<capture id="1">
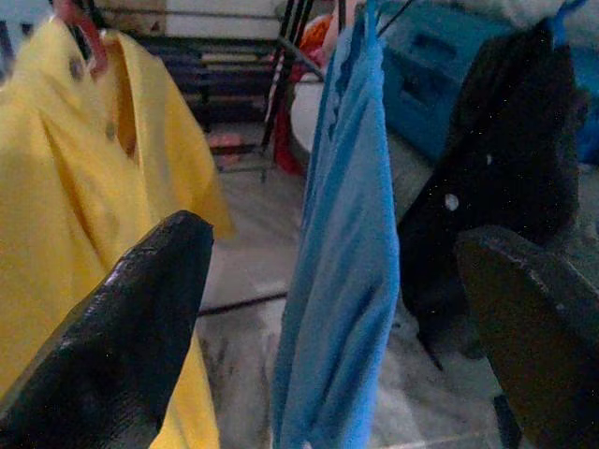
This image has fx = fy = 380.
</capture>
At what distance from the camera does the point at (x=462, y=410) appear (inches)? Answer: ~33 inches.
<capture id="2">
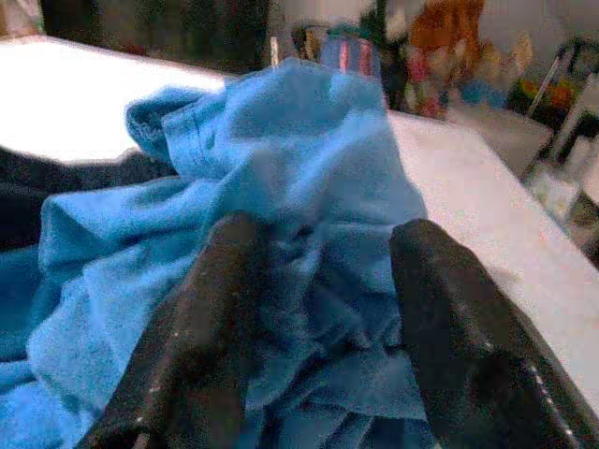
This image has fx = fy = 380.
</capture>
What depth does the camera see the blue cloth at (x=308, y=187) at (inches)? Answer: ~4 inches.
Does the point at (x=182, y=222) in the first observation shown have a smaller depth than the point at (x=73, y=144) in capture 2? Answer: Yes.
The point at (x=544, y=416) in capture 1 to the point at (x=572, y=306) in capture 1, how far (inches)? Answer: ~1 inch.
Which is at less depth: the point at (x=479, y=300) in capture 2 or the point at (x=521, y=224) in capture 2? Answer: The point at (x=479, y=300) in capture 2.
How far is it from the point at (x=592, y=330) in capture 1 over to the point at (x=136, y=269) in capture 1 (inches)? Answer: ~3 inches.
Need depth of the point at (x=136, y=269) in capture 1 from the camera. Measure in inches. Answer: ~3 inches.
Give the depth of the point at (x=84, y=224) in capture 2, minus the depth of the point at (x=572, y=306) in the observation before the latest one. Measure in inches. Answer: 2 inches.
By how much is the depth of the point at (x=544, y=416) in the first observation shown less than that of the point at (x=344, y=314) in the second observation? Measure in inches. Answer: 1 inch.
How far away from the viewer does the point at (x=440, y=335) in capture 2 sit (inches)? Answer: ~3 inches.
